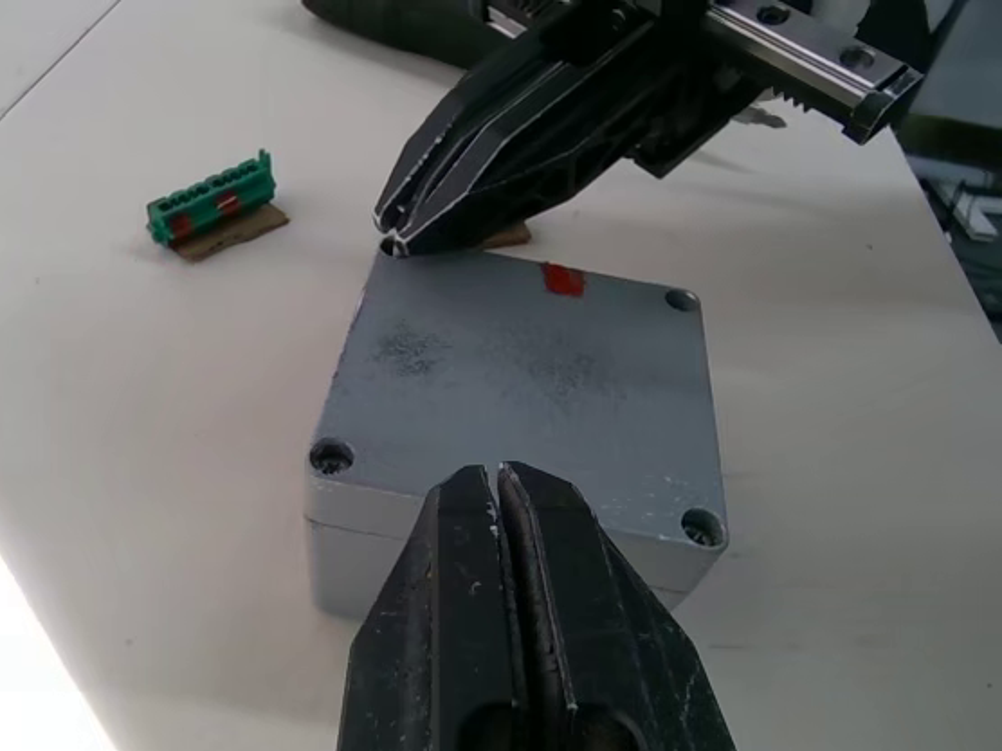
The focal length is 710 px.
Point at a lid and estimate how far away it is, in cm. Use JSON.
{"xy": [543, 386], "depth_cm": 13.9}
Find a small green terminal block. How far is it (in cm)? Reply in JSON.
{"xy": [215, 195], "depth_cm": 23.2}
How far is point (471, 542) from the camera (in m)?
0.072
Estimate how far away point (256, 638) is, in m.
0.155
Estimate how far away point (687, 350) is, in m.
0.149
